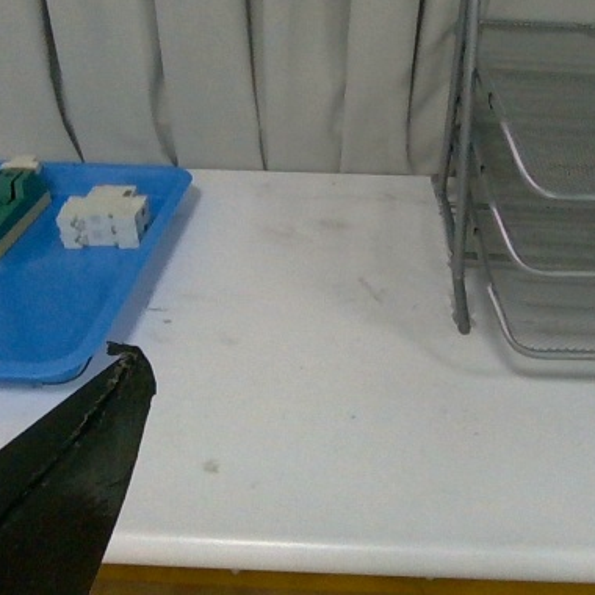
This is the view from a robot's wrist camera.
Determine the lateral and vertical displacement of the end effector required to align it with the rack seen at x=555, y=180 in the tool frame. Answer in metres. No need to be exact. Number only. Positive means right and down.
(0.13, 0.10)
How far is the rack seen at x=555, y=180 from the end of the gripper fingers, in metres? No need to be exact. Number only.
0.32
